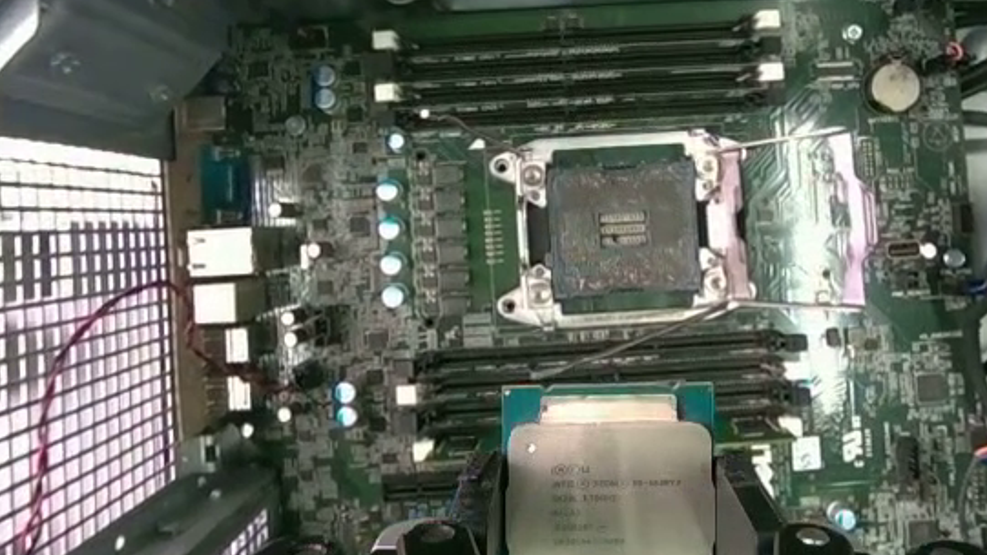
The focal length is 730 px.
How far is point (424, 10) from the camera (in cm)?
28.8
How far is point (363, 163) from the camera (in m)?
0.290
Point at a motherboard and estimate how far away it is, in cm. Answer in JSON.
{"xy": [681, 192], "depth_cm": 28.9}
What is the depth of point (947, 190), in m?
0.296
